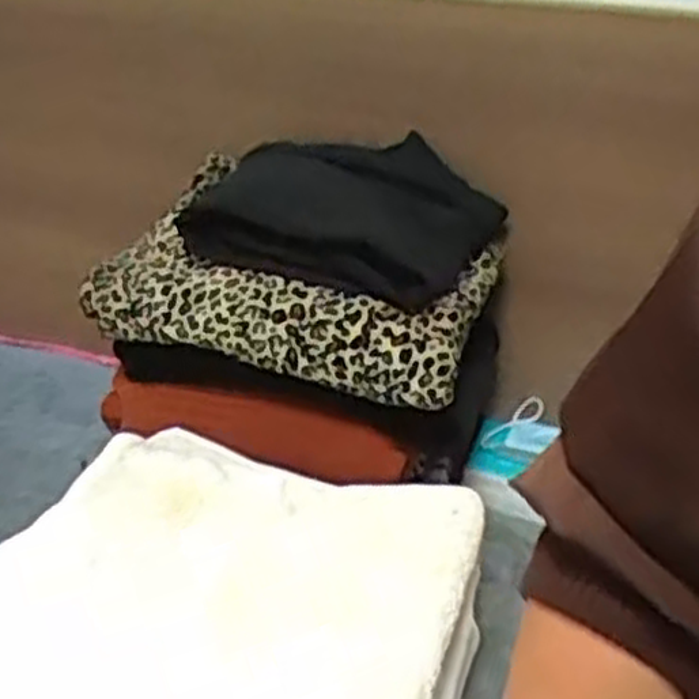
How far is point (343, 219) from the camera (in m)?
0.833
